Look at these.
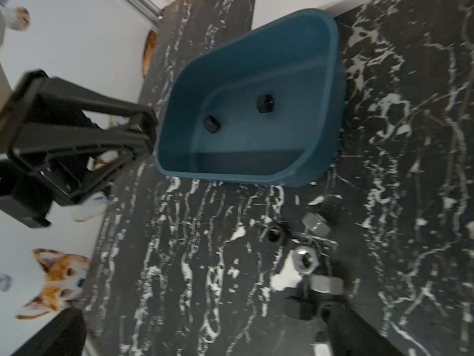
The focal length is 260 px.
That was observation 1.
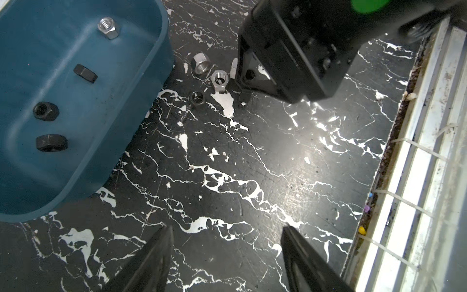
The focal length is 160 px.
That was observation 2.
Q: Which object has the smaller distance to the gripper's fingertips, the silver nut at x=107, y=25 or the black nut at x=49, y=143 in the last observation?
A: the black nut
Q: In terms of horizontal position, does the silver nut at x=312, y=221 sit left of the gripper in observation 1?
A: nope
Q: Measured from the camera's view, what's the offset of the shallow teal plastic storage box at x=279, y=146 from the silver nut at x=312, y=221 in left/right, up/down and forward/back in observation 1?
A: left: 0.4 in / up: 2.7 in / forward: 2.9 in
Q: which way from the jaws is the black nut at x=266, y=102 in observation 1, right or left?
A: right
